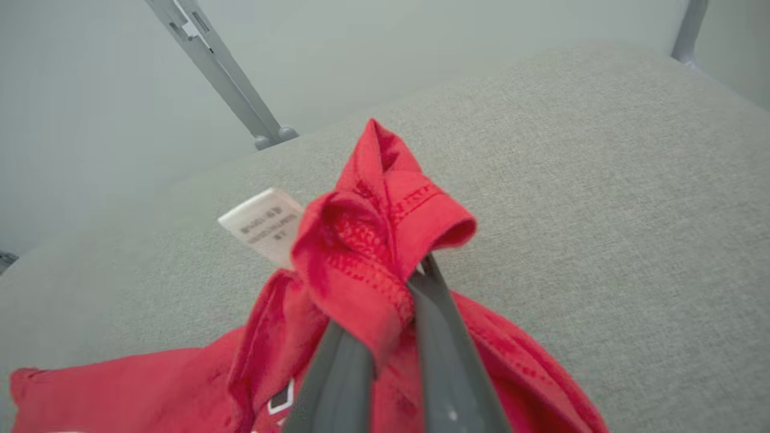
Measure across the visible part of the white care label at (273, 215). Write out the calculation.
Actual size ≈ 2.5 cm
Endpoints: (252, 248), (287, 194)
Apparent size = sqrt((287 - 252)^2 + (248 - 194)^2) = 64 px
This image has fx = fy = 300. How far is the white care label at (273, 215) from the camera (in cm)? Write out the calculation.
Depth = focal length * actual size / apparent size = 300 * 2.5 / 64 = 11.7 cm
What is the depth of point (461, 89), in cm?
35.6
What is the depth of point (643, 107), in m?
0.25
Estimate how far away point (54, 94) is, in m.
0.59
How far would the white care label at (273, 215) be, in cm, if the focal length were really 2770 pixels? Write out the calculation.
Depth = focal length * actual size / apparent size = 2770 * 2.5 / 64 = 108.2 cm
